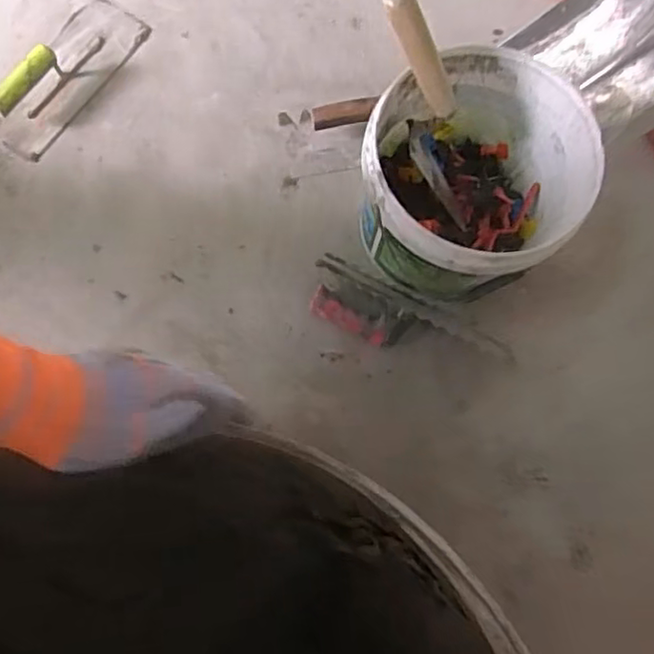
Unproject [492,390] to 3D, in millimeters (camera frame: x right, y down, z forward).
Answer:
(218, 82, 850)

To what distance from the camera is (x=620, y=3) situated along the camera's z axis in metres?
0.797

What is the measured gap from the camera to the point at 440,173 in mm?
792

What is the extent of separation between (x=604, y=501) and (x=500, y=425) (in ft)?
0.485

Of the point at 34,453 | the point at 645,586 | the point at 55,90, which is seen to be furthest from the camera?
the point at 55,90

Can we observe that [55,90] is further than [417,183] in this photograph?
Yes

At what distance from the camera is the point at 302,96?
0.909m

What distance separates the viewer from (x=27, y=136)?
2.876ft

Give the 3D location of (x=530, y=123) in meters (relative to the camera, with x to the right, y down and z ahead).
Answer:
(0.245, -0.246, 0.753)

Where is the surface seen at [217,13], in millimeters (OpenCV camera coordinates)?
(-169, -484, 936)

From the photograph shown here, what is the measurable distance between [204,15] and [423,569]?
0.843 m

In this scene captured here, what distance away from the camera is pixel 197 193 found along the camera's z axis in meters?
0.889

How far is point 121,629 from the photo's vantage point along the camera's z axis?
75.8 cm

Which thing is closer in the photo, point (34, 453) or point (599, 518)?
point (34, 453)

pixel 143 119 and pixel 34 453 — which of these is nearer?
pixel 34 453

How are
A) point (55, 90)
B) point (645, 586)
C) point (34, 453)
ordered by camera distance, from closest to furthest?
point (34, 453), point (645, 586), point (55, 90)

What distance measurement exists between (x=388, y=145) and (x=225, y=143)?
25.7 cm

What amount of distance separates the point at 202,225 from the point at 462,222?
14.04 inches

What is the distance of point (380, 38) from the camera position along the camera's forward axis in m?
0.943

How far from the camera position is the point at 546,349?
0.853m

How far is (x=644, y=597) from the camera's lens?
761mm

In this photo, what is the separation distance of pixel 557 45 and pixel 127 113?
0.621 metres

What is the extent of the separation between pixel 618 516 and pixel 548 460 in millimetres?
98
